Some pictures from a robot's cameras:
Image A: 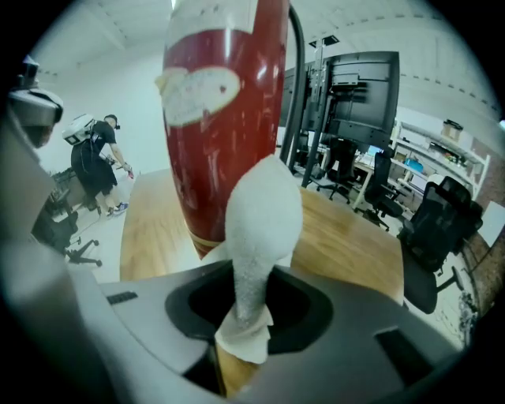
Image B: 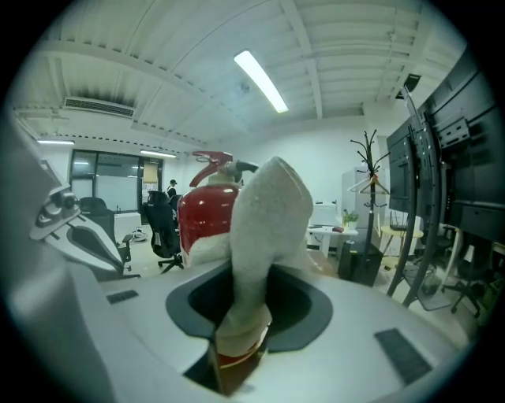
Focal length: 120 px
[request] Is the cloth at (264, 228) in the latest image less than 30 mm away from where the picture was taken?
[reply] no
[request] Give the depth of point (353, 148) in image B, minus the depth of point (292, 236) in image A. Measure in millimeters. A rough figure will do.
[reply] 1594 mm
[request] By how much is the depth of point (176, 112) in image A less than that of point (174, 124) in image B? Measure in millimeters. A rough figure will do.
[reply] 2346 mm
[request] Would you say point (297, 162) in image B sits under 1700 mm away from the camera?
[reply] no
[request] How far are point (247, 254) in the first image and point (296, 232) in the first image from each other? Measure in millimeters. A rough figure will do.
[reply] roughly 31 mm
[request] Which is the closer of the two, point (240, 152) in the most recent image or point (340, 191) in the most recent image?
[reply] point (340, 191) in the most recent image
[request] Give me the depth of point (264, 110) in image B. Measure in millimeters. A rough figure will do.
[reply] roughly 2146 mm
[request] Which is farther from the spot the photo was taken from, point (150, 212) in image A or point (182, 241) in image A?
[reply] point (150, 212) in image A
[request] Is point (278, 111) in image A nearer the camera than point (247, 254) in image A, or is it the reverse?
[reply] point (247, 254) in image A
